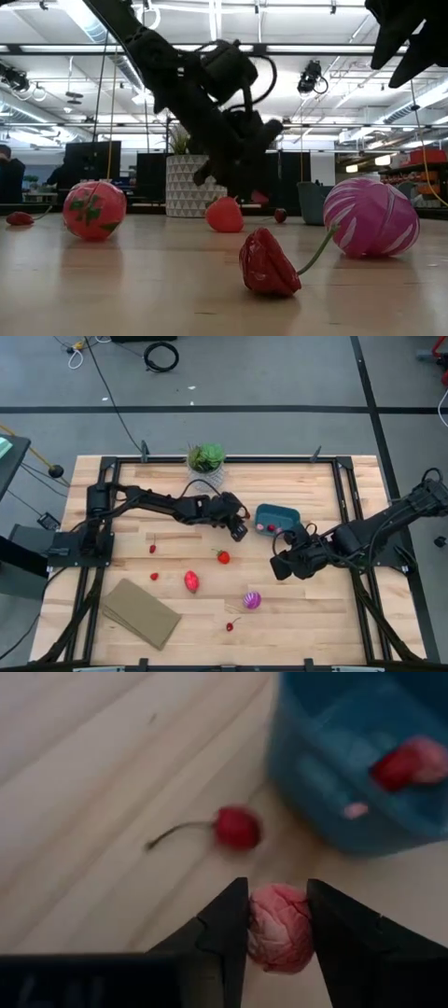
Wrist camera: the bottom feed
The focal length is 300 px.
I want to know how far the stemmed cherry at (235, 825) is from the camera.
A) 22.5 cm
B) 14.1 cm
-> B
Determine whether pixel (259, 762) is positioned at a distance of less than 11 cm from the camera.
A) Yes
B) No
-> B
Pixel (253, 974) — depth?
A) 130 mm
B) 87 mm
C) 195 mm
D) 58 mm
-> A
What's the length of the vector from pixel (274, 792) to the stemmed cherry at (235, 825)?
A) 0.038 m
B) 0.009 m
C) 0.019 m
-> A
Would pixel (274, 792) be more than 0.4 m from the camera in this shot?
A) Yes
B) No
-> B
